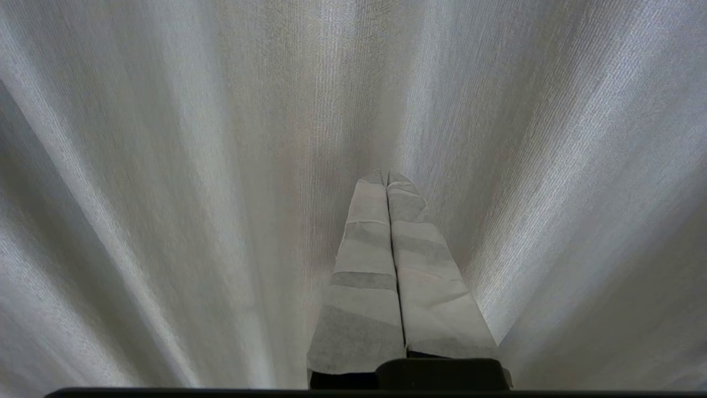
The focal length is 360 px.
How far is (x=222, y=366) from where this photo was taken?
0.675 metres

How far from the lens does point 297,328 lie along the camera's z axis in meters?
0.590

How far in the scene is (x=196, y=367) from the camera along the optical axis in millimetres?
678

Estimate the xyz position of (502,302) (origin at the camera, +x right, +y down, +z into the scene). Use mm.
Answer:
(221, 144, 533)

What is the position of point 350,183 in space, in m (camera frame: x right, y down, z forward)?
(-0.004, -0.024, 0.395)

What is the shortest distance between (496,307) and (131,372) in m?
0.668

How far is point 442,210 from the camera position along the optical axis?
0.421 metres

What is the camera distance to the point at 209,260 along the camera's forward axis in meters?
0.480

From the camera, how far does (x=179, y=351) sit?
0.640m

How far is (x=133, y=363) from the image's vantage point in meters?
0.656

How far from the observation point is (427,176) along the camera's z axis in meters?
0.392

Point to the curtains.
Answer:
(166, 166)
